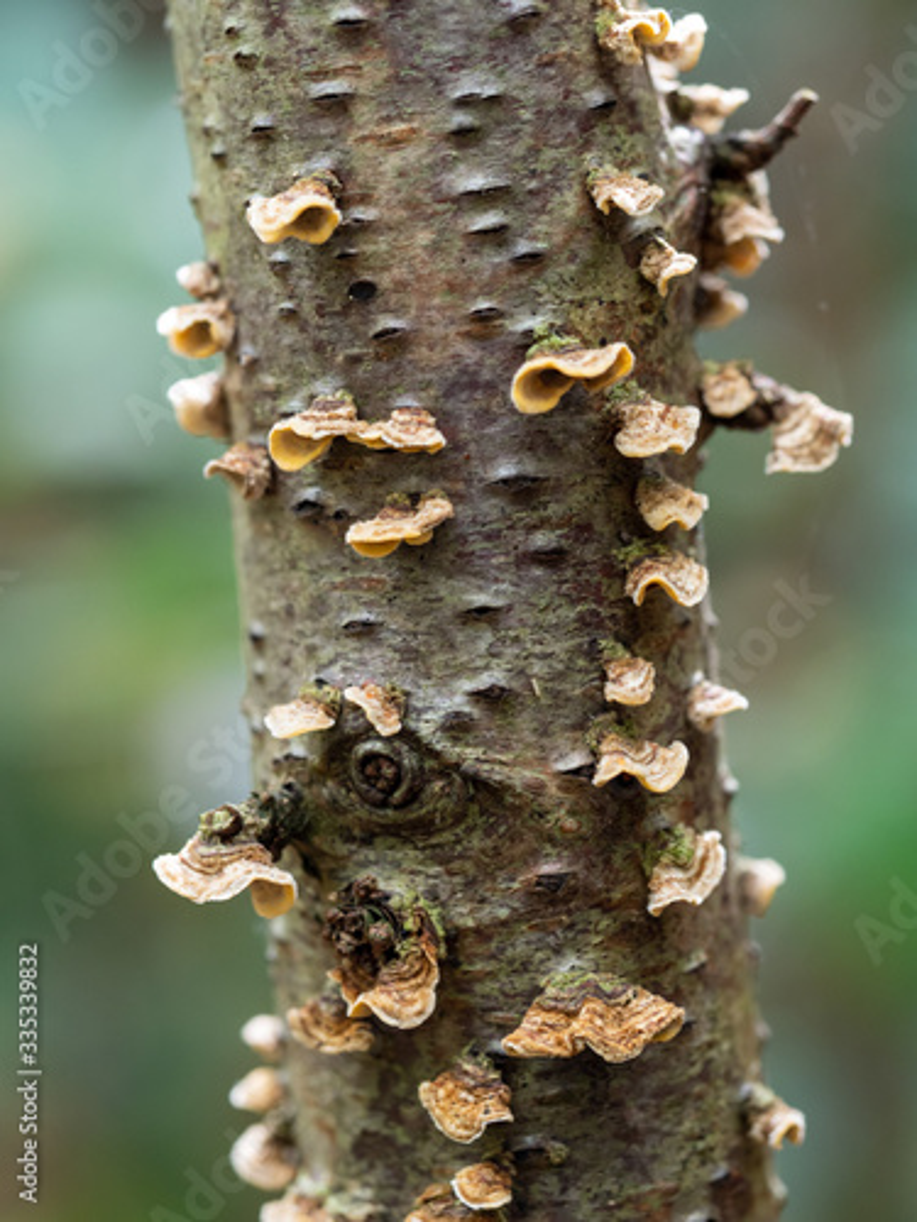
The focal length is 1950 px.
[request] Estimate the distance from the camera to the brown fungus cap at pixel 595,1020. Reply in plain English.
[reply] Somewhere near 0.38 m.
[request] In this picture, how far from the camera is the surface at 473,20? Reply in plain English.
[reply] About 0.36 m from the camera.
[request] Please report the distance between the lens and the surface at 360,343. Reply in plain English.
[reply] It's 0.37 m away.
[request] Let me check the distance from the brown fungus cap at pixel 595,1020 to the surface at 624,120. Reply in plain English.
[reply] My estimate is 0.17 m.
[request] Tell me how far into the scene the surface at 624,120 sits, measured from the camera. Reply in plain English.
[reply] About 0.38 m.
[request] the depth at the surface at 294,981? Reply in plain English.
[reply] The depth is 0.42 m.
